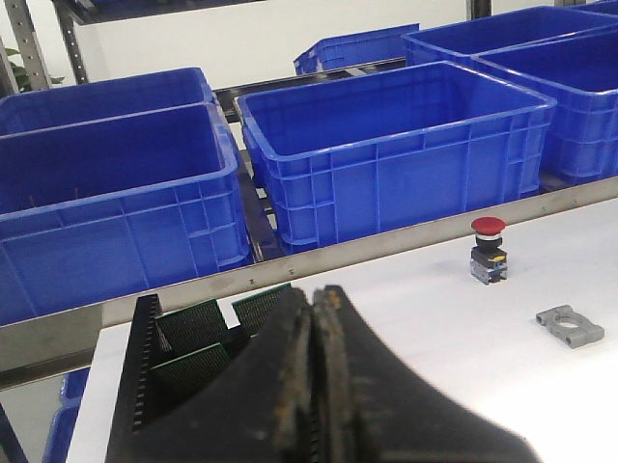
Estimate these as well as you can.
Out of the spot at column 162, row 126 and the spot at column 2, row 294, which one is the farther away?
the spot at column 162, row 126

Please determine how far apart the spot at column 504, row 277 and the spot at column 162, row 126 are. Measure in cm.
approx. 60.3 cm

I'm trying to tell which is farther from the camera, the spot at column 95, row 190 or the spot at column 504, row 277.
the spot at column 95, row 190

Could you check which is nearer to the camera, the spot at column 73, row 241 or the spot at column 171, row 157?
the spot at column 73, row 241

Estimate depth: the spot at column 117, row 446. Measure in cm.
approx. 31.3 cm

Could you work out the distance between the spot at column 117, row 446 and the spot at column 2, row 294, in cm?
approx. 37.0 cm

